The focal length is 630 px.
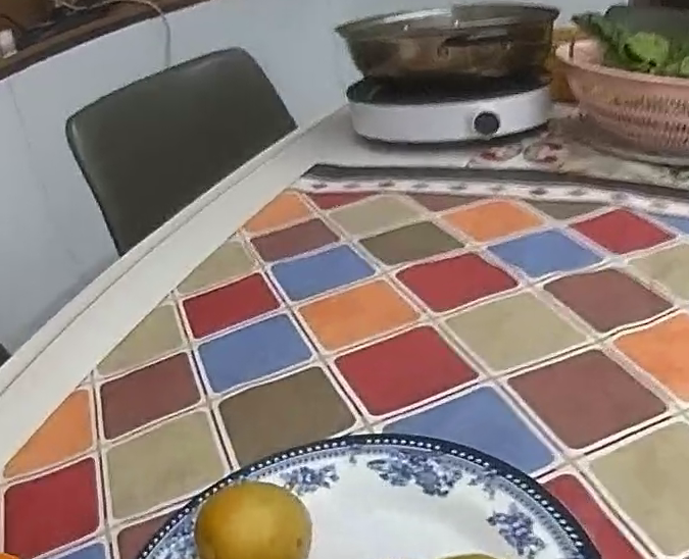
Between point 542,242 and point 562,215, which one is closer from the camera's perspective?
point 542,242

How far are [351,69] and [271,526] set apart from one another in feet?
6.39

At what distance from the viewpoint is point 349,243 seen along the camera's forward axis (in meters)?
0.54

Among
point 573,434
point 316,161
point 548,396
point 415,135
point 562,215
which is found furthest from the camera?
point 316,161

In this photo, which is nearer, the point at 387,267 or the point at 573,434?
the point at 573,434

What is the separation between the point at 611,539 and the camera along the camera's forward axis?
0.787ft

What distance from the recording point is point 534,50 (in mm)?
668

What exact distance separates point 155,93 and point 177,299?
49.7cm

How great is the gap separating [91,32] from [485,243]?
1.01 meters

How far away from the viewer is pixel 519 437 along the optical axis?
0.30 meters

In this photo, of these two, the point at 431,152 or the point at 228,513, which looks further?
the point at 431,152

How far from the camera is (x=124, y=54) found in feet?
3.96

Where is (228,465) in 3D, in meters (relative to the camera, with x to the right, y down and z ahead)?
(-0.064, 0.099, 0.328)

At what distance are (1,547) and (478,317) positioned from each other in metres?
0.33

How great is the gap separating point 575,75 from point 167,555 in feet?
1.93

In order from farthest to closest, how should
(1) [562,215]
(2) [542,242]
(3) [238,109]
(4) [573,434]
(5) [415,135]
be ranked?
(3) [238,109], (5) [415,135], (1) [562,215], (2) [542,242], (4) [573,434]

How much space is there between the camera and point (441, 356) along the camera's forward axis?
1.232 feet

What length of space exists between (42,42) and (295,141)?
1.963ft

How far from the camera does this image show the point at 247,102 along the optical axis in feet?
3.21

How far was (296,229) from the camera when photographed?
0.58 meters

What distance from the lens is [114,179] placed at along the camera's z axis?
31.88 inches

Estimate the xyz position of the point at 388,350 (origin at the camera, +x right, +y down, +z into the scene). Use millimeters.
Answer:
(27, 44, 390)

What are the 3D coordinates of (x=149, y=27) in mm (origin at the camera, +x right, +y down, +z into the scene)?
(-415, -576, 1261)
